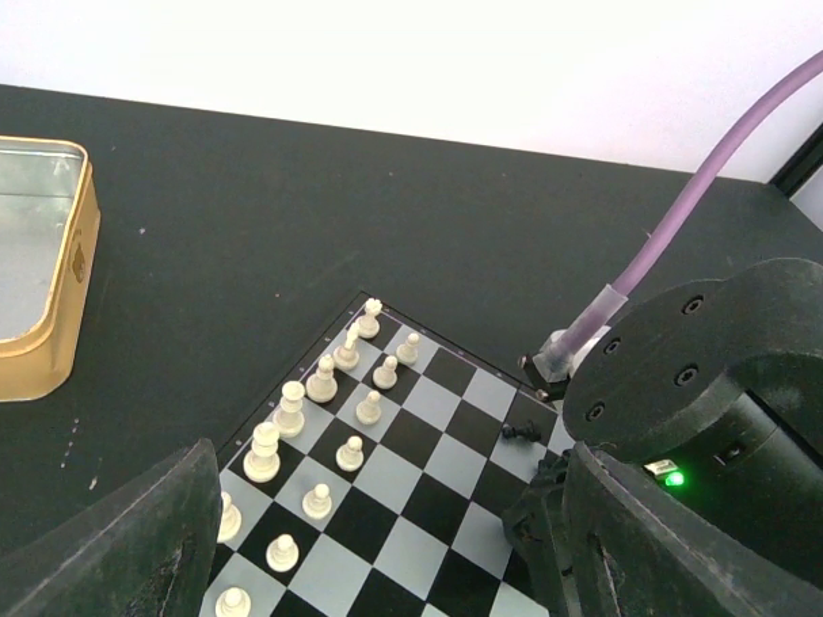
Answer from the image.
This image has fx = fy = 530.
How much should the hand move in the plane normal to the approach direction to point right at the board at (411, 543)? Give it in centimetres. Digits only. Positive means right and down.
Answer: 0.9, 17.5
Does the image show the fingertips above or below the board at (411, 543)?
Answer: above
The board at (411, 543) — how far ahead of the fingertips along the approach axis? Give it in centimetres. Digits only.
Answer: 12.9
